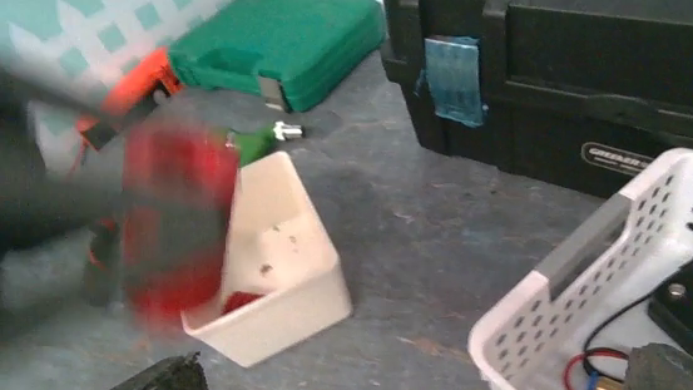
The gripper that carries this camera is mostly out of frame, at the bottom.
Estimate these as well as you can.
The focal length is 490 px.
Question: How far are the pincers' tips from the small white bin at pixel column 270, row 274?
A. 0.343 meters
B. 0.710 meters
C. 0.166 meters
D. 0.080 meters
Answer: A. 0.343 meters

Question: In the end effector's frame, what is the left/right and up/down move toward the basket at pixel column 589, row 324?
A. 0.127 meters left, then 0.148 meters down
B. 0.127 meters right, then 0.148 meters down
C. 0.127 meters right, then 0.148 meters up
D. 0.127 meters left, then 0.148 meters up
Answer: B. 0.127 meters right, then 0.148 meters down

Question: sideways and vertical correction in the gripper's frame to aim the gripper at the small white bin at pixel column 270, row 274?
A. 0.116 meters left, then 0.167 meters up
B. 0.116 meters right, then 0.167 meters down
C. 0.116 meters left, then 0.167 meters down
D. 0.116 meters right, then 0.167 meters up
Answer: C. 0.116 meters left, then 0.167 meters down

